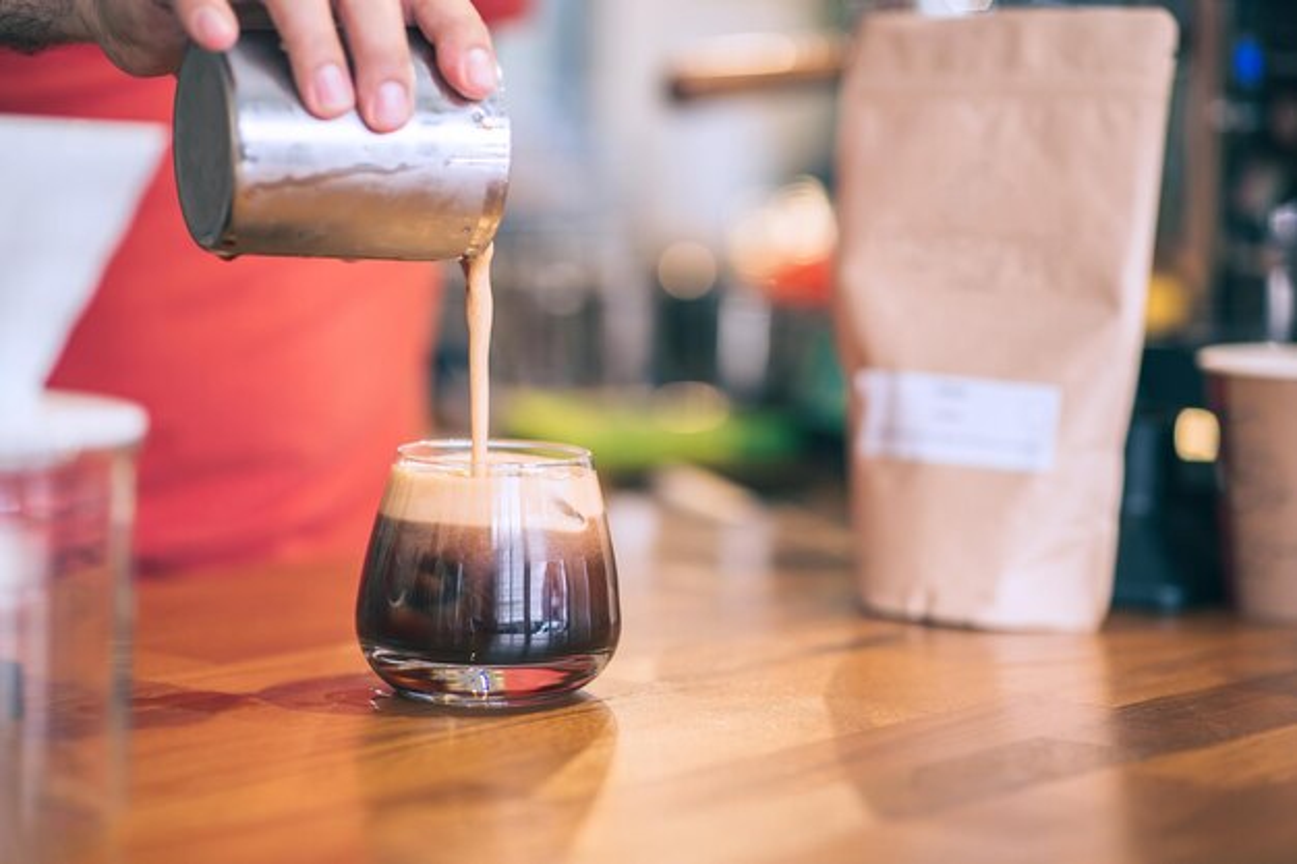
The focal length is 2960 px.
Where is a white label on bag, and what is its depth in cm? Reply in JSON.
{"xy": [958, 419], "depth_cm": 107.2}
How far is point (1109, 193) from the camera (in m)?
1.054
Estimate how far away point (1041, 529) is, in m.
1.065
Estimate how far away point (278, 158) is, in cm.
82.7
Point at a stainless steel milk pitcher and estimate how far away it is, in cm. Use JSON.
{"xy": [332, 164], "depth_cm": 83.2}
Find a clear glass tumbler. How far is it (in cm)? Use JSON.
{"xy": [490, 574], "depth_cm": 87.7}
